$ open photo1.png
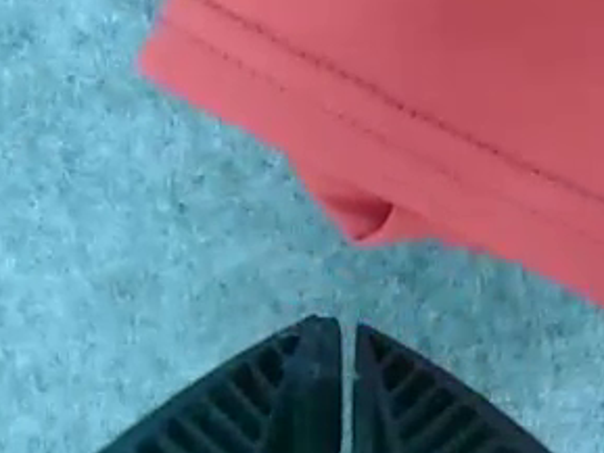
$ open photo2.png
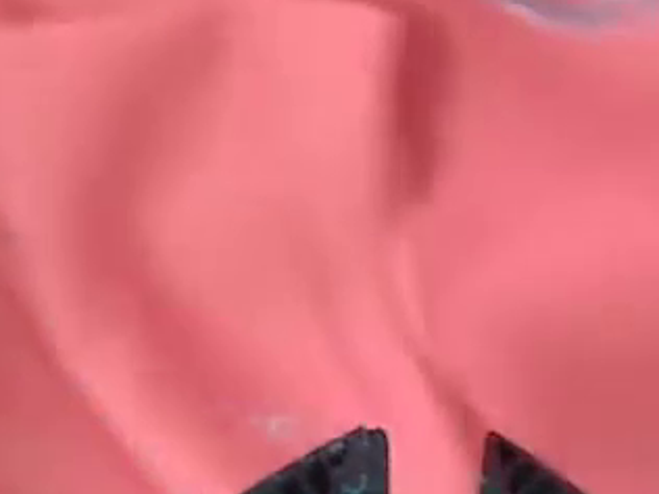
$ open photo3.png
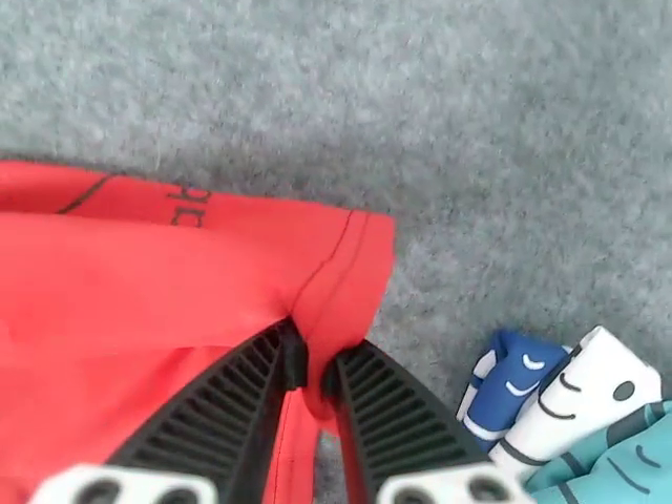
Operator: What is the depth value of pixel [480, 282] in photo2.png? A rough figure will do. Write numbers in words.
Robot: sixteen centimetres
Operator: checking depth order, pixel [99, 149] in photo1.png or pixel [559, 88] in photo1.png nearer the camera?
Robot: pixel [559, 88] in photo1.png
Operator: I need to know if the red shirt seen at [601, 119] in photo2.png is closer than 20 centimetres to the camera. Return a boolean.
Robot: true
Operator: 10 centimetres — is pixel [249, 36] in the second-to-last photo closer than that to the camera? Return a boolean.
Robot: false
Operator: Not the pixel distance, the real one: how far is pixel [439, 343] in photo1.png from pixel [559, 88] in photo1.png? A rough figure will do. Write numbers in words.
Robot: eleven centimetres
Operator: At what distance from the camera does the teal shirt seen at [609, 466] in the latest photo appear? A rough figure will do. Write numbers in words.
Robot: nineteen centimetres
